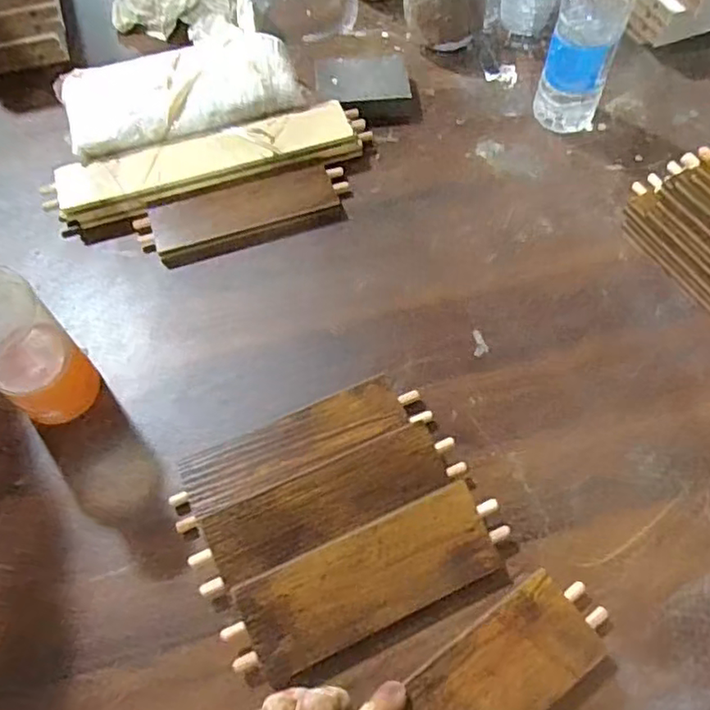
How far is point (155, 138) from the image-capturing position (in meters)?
0.58

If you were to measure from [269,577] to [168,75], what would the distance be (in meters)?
0.46

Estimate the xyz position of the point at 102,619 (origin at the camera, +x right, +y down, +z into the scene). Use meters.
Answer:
(-0.174, 0.183, 0.423)

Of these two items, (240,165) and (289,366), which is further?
(240,165)

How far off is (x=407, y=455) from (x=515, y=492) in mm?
88

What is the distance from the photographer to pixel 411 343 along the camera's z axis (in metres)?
0.52

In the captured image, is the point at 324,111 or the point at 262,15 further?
the point at 262,15

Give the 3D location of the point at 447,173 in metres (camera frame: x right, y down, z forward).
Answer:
(0.092, -0.182, 0.613)

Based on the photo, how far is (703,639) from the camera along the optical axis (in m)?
0.42

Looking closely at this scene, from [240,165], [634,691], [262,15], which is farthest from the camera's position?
[262,15]

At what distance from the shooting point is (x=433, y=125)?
0.64 m

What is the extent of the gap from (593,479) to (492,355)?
126 mm

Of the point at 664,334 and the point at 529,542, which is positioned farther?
the point at 664,334

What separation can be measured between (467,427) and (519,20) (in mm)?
493

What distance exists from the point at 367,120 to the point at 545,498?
41.1cm

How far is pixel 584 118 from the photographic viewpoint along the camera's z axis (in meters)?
0.64

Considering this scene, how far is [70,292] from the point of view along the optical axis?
550 mm

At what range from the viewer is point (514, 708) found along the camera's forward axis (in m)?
0.39

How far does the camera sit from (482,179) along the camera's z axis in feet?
1.99

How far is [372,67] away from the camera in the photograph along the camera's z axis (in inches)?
25.44

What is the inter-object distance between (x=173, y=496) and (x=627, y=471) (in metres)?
0.35

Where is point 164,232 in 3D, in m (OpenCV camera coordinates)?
(-0.175, -0.112, 0.561)

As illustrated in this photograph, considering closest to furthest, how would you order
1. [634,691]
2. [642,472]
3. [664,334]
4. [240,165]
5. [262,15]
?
[634,691], [642,472], [664,334], [240,165], [262,15]
